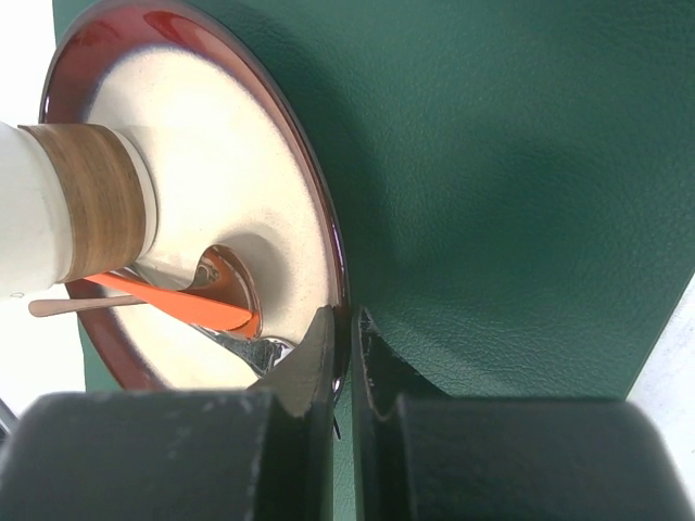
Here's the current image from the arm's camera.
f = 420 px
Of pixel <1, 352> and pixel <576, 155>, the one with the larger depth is pixel <1, 352>.
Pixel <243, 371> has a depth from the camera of 18.9 cm.
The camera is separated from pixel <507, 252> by 12.4 cm.
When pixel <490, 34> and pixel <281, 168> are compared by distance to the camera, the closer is pixel <490, 34>.
